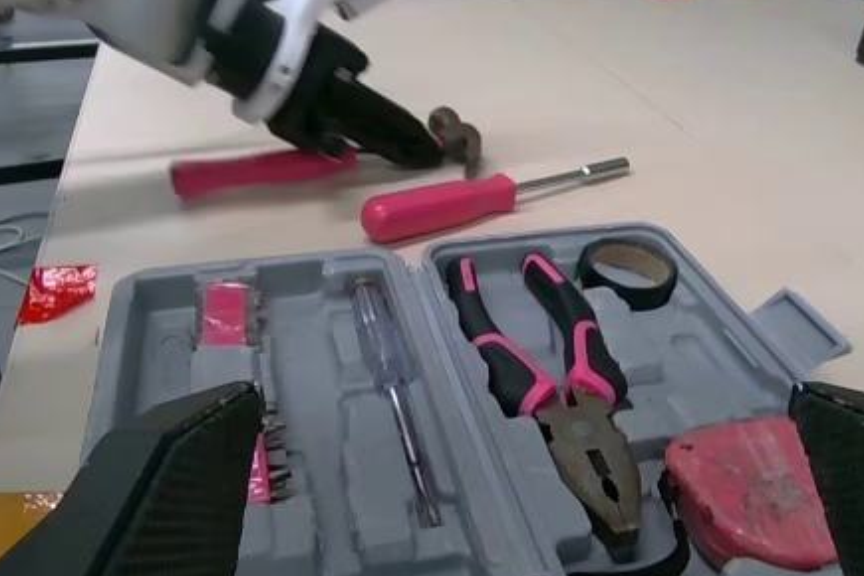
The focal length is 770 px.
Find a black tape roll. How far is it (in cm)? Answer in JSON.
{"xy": [612, 253], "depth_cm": 35.5}
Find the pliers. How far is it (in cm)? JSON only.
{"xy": [590, 451], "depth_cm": 25.5}
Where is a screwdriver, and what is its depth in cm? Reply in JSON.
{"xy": [428, 209], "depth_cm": 38.7}
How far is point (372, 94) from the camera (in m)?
0.416
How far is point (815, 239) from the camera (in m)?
0.410
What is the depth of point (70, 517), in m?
0.065
